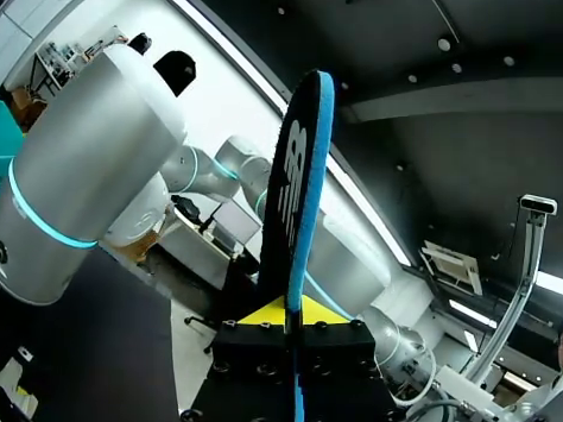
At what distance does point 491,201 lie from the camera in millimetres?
2284

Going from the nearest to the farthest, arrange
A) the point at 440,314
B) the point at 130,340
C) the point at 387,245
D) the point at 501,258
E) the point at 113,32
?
the point at 130,340, the point at 113,32, the point at 501,258, the point at 387,245, the point at 440,314

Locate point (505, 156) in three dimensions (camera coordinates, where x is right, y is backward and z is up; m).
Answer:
(2.240, -1.726, 0.527)

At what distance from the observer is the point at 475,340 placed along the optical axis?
12.985ft

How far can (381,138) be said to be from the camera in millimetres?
3278

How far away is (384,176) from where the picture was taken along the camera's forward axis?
138.15 inches

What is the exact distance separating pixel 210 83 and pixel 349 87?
5.946ft

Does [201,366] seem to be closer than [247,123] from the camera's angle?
Yes

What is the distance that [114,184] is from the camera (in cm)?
12.4

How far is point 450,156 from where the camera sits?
8.007 feet

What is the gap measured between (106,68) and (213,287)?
365.5 cm

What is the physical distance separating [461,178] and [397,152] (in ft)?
3.388

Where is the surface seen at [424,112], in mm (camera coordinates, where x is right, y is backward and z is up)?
(1325, -1933, 913)

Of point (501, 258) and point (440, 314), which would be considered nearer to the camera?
point (501, 258)

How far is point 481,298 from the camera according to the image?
10.229 ft

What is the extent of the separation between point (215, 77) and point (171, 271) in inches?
101.84

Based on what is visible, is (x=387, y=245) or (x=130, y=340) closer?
(x=130, y=340)

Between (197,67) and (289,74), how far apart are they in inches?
47.02

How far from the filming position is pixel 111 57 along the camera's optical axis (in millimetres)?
98

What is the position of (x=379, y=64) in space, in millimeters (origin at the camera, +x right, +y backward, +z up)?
(1048, -2242, 1585)

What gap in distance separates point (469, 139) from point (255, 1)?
307.5 centimetres

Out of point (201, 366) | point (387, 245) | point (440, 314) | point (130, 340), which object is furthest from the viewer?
point (440, 314)

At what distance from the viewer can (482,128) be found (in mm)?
1785
